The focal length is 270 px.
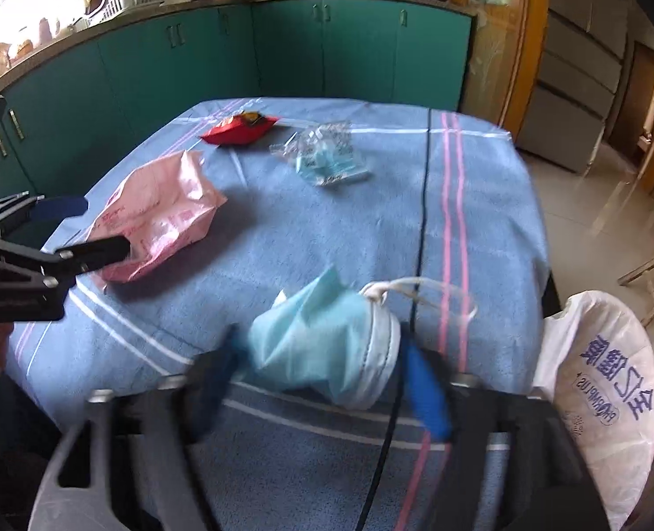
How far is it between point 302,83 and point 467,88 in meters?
1.02

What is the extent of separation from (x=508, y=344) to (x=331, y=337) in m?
0.12

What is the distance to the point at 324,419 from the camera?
12.7 centimetres

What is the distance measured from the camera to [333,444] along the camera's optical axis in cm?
11.8

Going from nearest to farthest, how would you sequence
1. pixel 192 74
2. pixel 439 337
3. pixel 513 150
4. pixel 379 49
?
pixel 439 337, pixel 513 150, pixel 192 74, pixel 379 49

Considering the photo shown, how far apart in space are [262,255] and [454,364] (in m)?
0.15

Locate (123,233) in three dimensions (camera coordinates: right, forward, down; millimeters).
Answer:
(-156, 166, -24)

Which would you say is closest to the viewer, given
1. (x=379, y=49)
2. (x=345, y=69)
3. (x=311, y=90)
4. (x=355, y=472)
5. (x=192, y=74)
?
(x=355, y=472)

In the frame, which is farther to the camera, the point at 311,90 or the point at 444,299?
the point at 311,90

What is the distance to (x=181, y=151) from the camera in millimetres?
187

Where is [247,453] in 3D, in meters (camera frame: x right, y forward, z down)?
(-0.041, 0.113, 0.099)

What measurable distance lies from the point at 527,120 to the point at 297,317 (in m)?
1.78

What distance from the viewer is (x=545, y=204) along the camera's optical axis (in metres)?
1.00

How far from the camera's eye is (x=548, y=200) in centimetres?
102.1

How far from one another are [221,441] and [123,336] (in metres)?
0.10

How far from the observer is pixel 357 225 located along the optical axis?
0.21 m

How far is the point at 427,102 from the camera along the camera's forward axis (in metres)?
1.39

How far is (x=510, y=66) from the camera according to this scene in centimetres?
67.9

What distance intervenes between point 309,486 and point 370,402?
0.195 feet

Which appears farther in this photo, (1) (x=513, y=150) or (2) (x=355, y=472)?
(1) (x=513, y=150)

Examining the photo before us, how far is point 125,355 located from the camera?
0.14 meters

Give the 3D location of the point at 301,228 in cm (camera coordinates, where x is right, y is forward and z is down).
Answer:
(-1.9, 20.7, -2.8)

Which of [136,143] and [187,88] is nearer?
[136,143]
